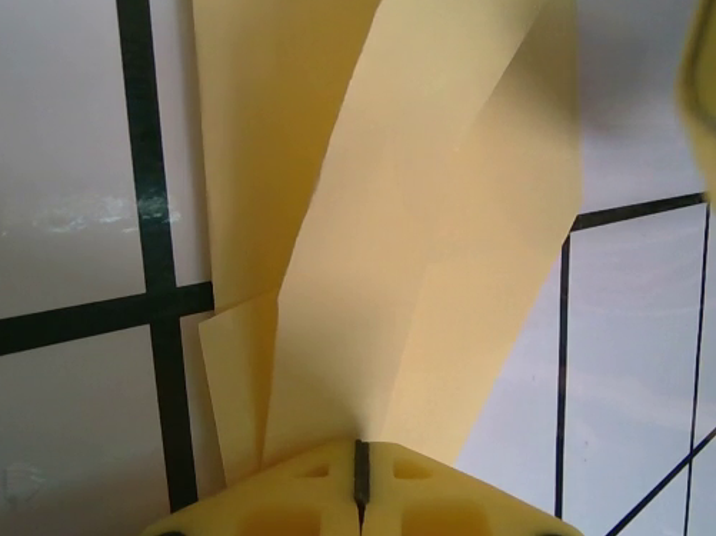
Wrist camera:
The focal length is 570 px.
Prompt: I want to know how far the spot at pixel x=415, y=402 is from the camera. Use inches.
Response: 4.2 inches.

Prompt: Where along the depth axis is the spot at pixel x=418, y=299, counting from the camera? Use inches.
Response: 4.0 inches.

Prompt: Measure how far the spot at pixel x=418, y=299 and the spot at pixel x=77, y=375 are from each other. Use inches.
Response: 2.3 inches.

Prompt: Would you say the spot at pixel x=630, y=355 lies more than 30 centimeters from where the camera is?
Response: No.

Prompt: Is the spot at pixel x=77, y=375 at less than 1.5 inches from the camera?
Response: No.

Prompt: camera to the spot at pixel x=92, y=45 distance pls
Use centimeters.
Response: 6.3 centimeters.

